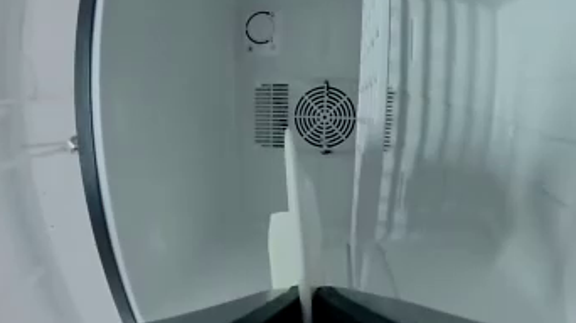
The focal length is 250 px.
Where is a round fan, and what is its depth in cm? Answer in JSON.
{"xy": [322, 116], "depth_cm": 36.2}
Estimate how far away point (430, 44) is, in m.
0.347
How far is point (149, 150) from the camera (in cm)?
21.3
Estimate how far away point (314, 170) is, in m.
0.377
